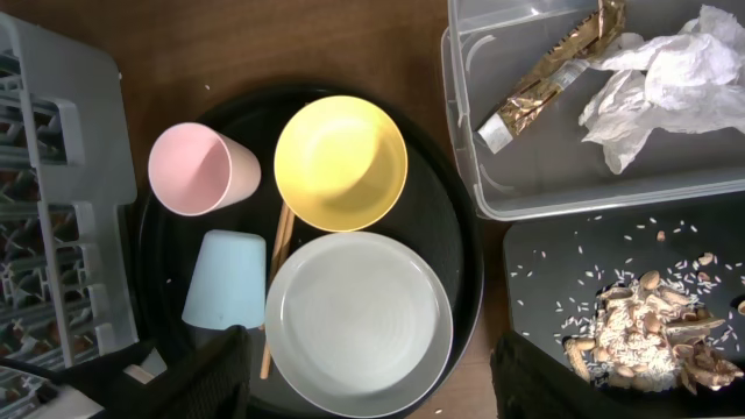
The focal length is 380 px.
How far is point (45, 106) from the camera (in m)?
0.341
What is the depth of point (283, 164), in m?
0.367
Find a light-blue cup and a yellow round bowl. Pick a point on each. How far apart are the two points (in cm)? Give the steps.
Light-blue cup: pixel (226, 298), depth: about 35.6 cm
Yellow round bowl: pixel (340, 156), depth: about 37.7 cm
Offset across the image: about 17.3 cm
Depth offset = 37.7 - 35.6 = 2.1 cm
Total distance = sqrt(offset across the image^2 + depth offset^2) = sqrt(17.3^2 + 2.1^2) = 17.4 cm
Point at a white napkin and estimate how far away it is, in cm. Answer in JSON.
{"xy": [687, 99], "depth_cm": 30.9}
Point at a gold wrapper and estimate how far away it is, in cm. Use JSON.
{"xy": [557, 70], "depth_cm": 33.0}
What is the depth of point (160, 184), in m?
0.323
